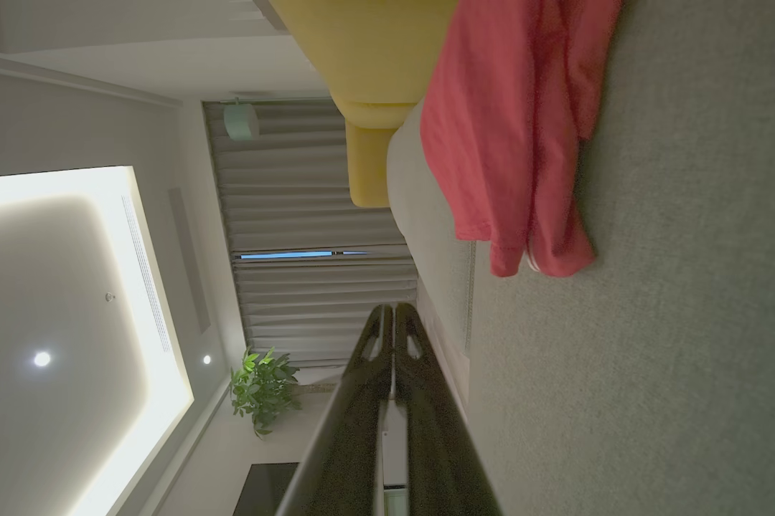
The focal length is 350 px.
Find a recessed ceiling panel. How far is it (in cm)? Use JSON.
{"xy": [39, 287], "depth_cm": 207.2}
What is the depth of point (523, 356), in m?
0.257
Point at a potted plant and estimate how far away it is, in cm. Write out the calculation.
Pixel: (262, 388)
Opposite edges: (262, 356), (267, 434)
Span in the image = sqrt((267 - 262)^2 + (434 - 356)^2) = 78 px
True span: about 74.5 cm
Distance from the camera = focal length * true span / span in the image = 350 * 74.5 / 78 = 334.3 cm
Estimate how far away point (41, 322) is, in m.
2.079
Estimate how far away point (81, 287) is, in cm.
238.7
